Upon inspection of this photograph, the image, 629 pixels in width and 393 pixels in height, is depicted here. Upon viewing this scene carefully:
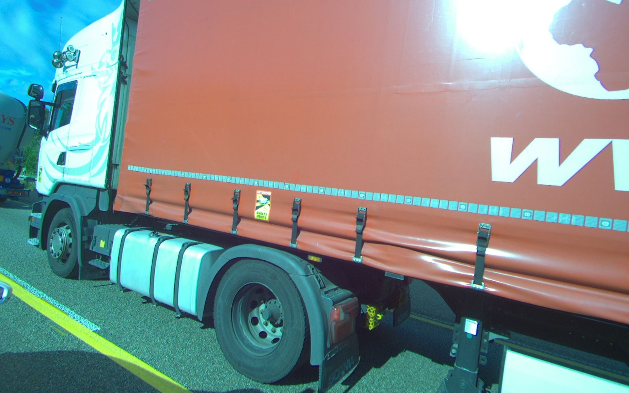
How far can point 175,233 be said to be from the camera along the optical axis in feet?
12.4

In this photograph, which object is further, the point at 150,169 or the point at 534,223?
the point at 150,169

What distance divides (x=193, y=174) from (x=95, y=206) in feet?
6.89

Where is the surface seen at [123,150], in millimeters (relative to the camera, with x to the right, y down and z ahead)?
(-2575, -710, 4332)

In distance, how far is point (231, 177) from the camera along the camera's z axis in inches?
110

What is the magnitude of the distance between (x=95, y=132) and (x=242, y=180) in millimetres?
2598

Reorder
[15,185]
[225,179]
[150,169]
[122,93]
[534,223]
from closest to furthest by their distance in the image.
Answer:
[534,223]
[225,179]
[150,169]
[122,93]
[15,185]

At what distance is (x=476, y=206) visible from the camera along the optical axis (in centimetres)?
187

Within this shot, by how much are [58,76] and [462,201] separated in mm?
6181

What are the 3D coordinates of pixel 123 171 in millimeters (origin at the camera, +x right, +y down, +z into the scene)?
(-2608, -440, 4388)

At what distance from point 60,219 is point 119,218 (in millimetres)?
904

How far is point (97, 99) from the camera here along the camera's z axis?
435cm

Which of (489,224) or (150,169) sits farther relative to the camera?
(150,169)

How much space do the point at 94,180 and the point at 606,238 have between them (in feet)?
16.8

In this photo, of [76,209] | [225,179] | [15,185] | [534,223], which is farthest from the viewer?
[15,185]

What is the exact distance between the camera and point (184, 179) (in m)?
3.36

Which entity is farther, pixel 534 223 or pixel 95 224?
pixel 95 224

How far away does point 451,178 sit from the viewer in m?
2.38

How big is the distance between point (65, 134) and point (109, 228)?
156cm

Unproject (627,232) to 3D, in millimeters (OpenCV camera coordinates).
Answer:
(1484, 125, 1539)

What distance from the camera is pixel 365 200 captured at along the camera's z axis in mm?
2214

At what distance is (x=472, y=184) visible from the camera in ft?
7.44

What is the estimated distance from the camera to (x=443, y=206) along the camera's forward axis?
2404mm
